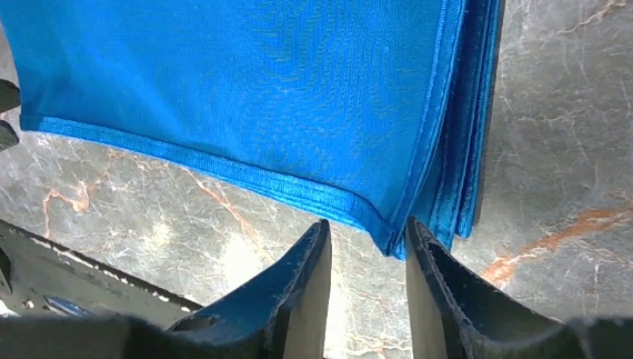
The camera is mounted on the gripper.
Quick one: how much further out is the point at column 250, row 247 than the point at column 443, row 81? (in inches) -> roughly 4.0 inches
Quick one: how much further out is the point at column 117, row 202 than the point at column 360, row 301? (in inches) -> roughly 3.7 inches
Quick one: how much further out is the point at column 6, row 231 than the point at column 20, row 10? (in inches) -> roughly 7.6 inches
